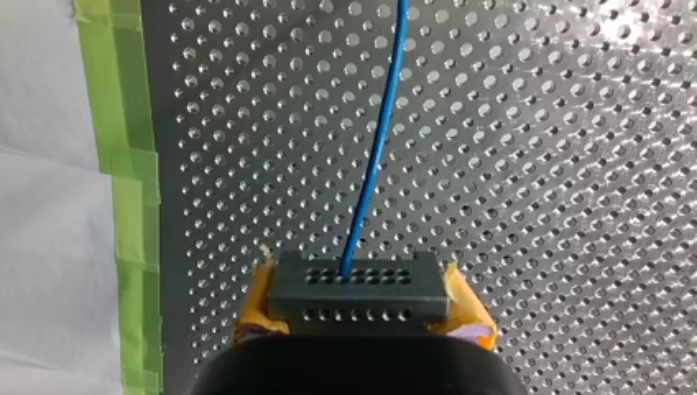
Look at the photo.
what depth is the point at (33,278) at Answer: 47.7 cm
How far apart are the point at (166,320) and the point at (33,278) in real space, point to point? Answer: 13.6 cm
Let me know the depth of the point at (125,92). Answer: 38.4 cm
i need the depth for the point at (641,61) Answer: 33.7 cm
Which of the point at (166,320) and the point at (549,74) is at the greater distance from the camera? Answer: the point at (166,320)
Between the point at (46,178) and the point at (474,74), which is nearer the lens? Answer: the point at (474,74)
